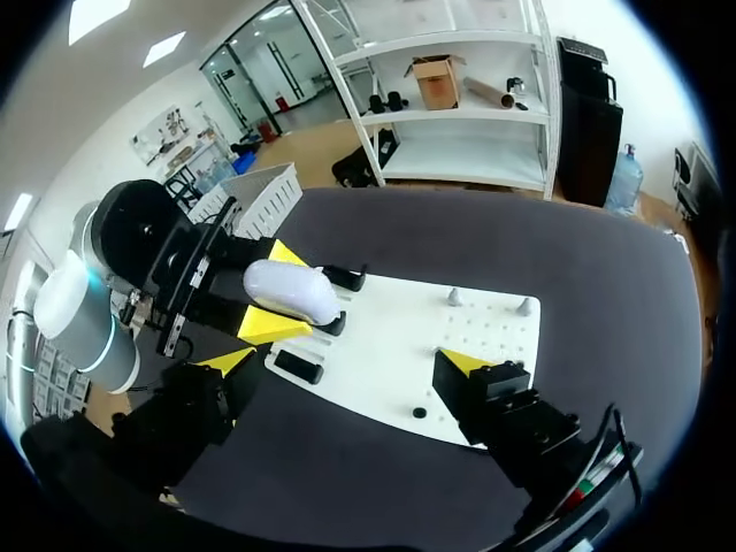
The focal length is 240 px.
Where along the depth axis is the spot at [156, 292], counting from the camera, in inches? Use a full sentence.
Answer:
The photo places the spot at [156, 292] at a depth of 5.5 inches.
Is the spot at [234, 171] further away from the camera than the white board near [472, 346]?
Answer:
yep
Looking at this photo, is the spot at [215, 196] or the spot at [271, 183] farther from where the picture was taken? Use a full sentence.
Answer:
Measured from the camera, the farther of the spot at [215, 196] and the spot at [271, 183] is the spot at [215, 196].
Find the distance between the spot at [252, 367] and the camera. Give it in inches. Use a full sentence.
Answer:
By my estimate, the spot at [252, 367] is 3.7 inches from the camera.
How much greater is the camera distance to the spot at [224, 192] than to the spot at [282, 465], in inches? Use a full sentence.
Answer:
Seen from the camera, the spot at [224, 192] lies further off than the spot at [282, 465] by about 17.6 inches.
